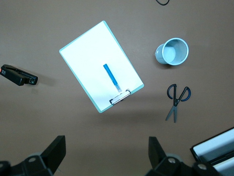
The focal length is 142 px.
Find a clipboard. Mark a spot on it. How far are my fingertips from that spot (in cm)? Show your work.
Where the fingertips would meet: at (108, 140), depth ≈ 16.4 cm
Clipboard: at (84, 48), depth ≈ 56.9 cm
Ahead = object depth - fingertip depth = 56.9 - 16.4 = 40.5 cm
Right of the fingertips ≈ -12.5 cm
Down from the fingertips ≈ -22.2 cm
Total distance = sqrt(ahead^2 + right^2 + down^2) = sqrt(40.5^2 + (-12.5)^2 + (-22.2)^2) = 47.8 cm
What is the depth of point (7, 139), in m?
0.625
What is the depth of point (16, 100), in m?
0.602
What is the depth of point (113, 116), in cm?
60.3
